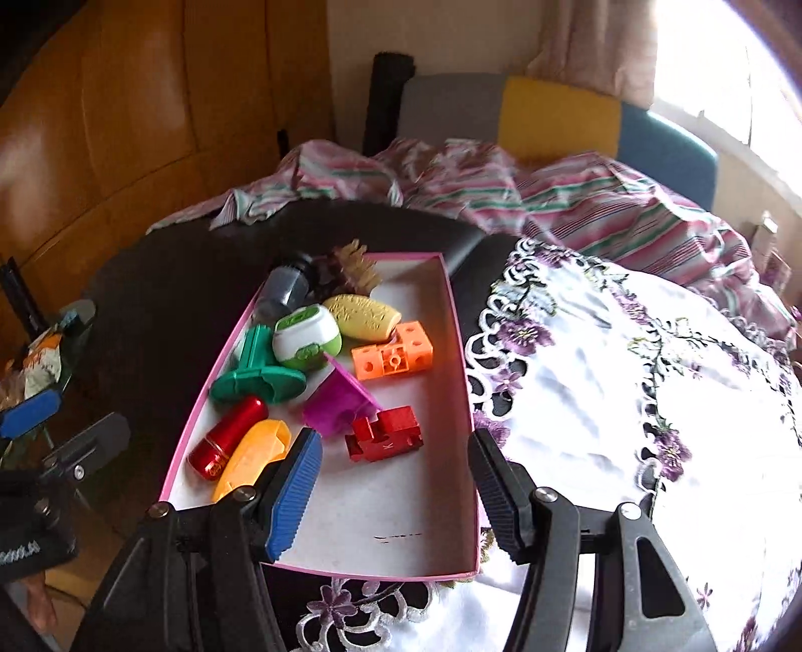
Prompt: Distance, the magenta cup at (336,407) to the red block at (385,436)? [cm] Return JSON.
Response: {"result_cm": 3.6}

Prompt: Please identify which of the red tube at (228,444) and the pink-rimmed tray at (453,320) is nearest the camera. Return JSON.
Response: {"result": "red tube"}

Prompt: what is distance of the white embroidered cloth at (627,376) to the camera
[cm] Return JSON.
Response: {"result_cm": 24.1}

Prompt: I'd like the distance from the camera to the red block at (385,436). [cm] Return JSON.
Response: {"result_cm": 17.5}

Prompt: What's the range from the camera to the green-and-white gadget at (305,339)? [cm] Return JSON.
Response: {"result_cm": 20.9}

